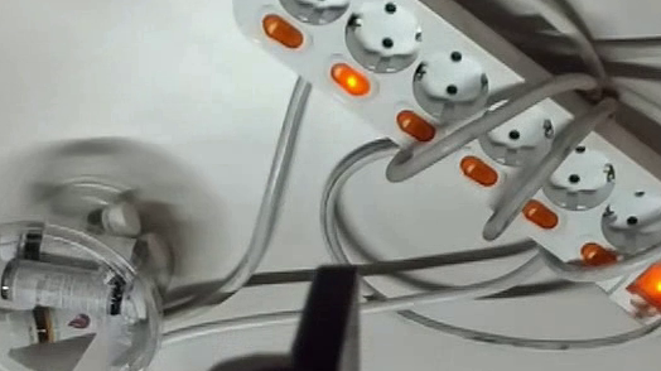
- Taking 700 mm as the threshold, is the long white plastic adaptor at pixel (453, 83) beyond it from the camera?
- no
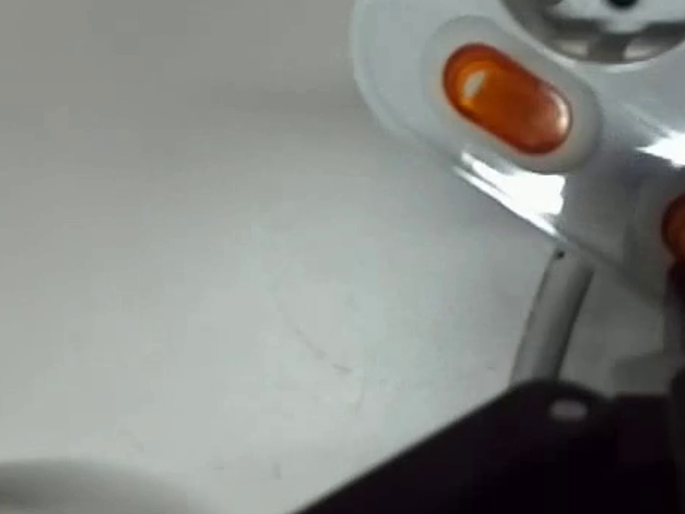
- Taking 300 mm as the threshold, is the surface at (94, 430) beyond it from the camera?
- no
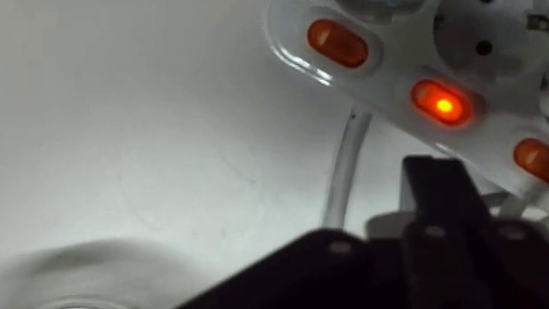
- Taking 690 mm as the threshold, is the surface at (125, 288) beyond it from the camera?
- no
